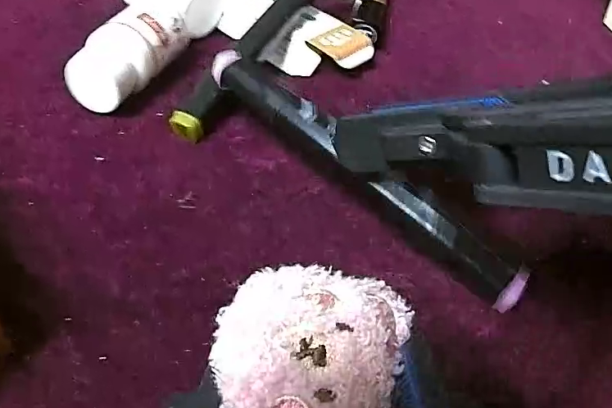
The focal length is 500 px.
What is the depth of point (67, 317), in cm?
14.8
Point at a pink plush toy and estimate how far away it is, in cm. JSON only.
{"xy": [306, 342], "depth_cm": 9.8}
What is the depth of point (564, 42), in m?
0.318
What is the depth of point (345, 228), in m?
0.185
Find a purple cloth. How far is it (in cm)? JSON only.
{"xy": [88, 223], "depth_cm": 17.3}
